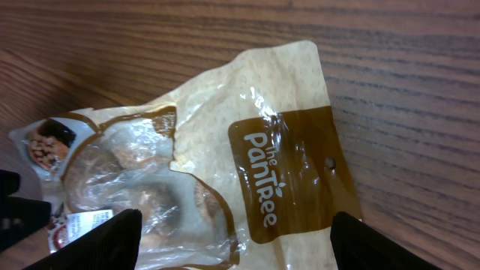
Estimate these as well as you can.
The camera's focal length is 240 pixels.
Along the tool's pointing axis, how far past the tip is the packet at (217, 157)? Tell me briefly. It's 5.0 cm.
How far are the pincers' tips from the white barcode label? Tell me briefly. Roughly 14.2 cm.
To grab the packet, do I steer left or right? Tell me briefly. Left for the packet.
